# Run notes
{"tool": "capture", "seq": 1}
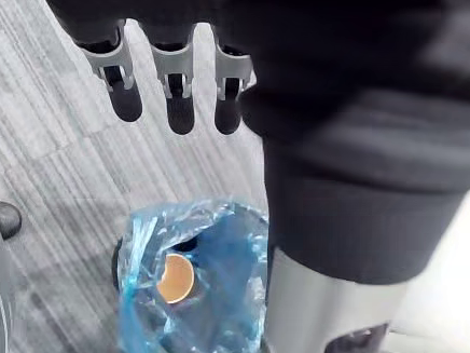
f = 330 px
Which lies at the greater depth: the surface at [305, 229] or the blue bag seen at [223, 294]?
the blue bag seen at [223, 294]
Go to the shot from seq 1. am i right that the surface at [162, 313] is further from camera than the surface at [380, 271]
yes
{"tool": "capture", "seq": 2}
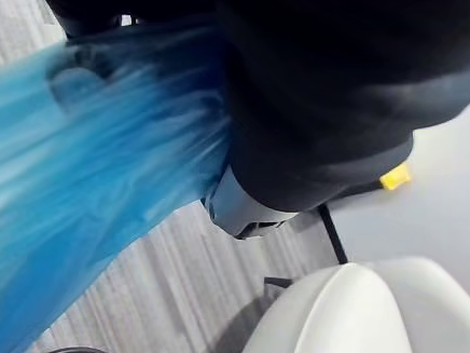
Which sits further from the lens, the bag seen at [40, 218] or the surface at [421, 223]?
the surface at [421, 223]
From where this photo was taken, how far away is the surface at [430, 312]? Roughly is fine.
866 millimetres
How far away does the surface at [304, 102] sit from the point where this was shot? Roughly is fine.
71 millimetres
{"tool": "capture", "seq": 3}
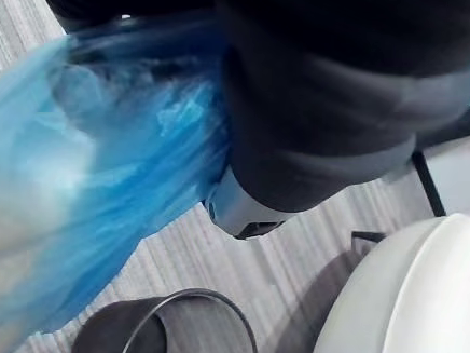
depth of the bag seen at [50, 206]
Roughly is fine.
80 millimetres
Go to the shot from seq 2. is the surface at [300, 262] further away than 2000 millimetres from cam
no
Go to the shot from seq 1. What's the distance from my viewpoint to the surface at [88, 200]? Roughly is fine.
586 millimetres
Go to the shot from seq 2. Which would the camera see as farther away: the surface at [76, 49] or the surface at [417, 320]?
the surface at [417, 320]
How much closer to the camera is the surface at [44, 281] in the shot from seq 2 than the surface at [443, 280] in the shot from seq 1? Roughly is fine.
409 millimetres
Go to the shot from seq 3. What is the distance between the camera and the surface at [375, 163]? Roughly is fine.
91 millimetres
